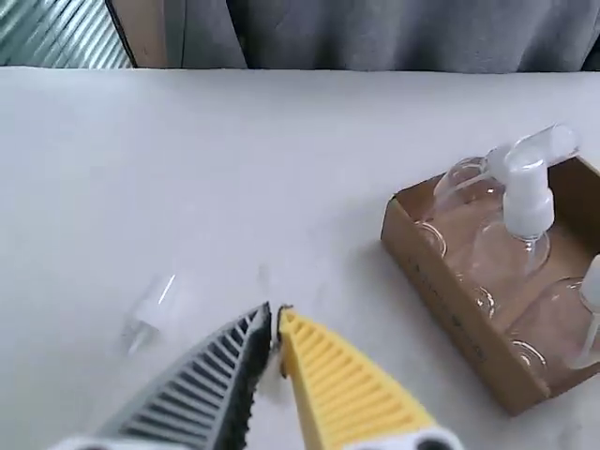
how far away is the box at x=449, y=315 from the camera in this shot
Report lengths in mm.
276 mm.
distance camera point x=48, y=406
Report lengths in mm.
269 mm.
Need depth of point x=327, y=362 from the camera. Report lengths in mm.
101 mm.
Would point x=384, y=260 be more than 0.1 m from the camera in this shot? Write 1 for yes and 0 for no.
1
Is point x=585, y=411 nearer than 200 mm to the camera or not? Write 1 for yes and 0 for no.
0
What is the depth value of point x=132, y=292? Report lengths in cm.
31 cm.
